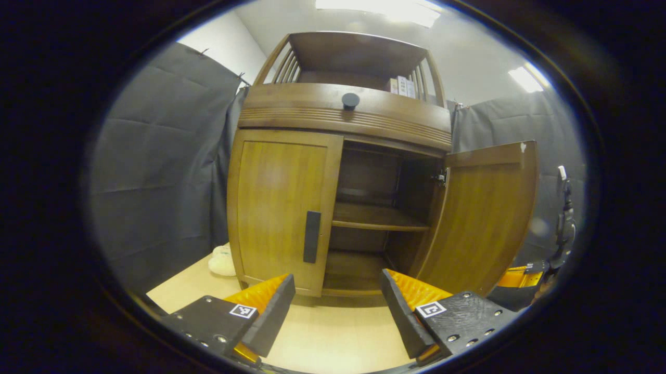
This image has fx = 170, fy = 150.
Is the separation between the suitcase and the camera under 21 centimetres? No suitcase in view.
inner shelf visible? Yes.
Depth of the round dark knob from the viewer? About 34 centimetres.
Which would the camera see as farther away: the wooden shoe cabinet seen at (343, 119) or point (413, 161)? Point (413, 161).
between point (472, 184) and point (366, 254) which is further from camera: Point (366, 254).
